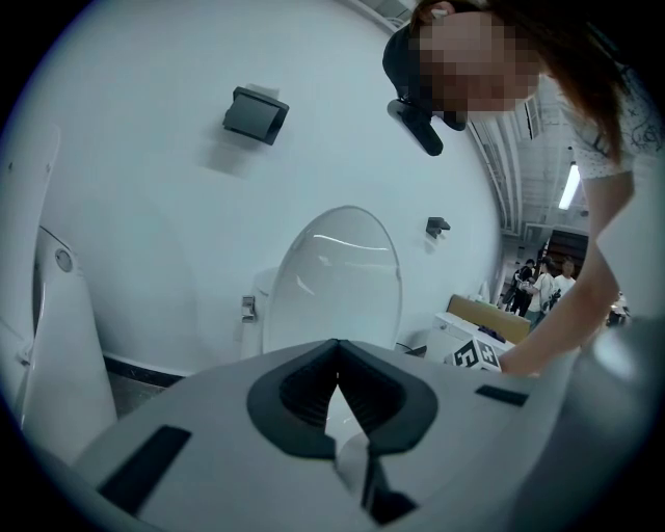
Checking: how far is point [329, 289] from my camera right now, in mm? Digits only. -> 309
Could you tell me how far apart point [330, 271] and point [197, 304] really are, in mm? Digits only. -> 470
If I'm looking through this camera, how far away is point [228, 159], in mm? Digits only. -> 377
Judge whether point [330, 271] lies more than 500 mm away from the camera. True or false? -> false
